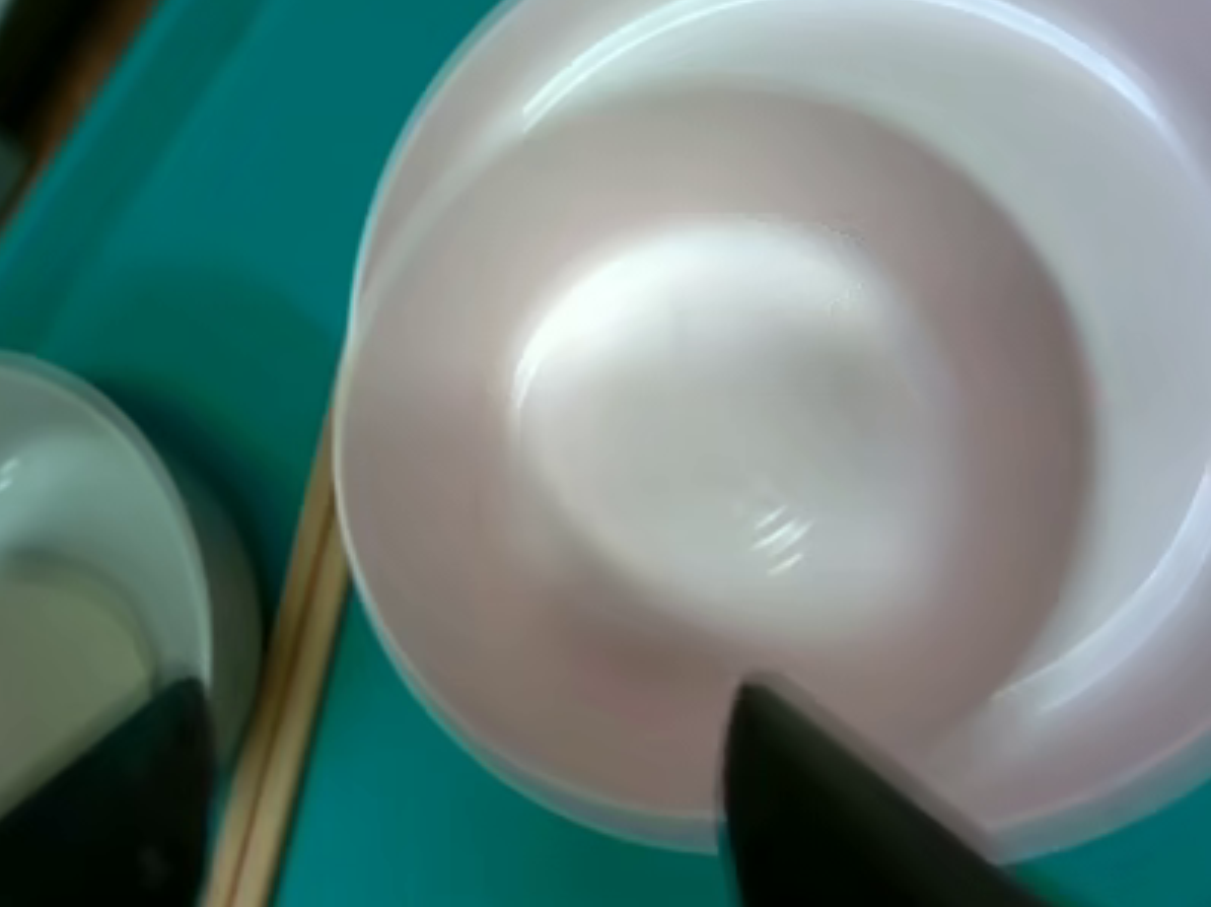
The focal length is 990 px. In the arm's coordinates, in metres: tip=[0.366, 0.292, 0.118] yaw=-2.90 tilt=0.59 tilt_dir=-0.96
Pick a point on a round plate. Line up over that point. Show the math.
Round plate: pixel (932, 1)
Going straight down, the gripper lands at: (593, 601)
Error right in the image ≈ 0.069 m
Error up in the image ≈ 0.120 m
Image right, in the arm's axes = (cos(yaw), sin(yaw)) = (cos(-2.90), sin(-2.90)) = (-0.971, -0.239)
Image up, in the arm's axes = (-sin(yaw), cos(yaw)) = (0.239, -0.971)
Move = error right × image right + error up × image up = 0.069 × (-0.971, -0.239) + 0.120 × (0.239, -0.971) = (-0.038, -0.133) m
Goal = tip + move = (0.366, 0.292) + (-0.038, -0.133) = (0.328, 0.159) m
Distance to move = √((-0.038)² + (-0.133)²) = 0.138 m
Lined up before the move (within 0.02 m)? 0.138 ≥ 0.02, so no
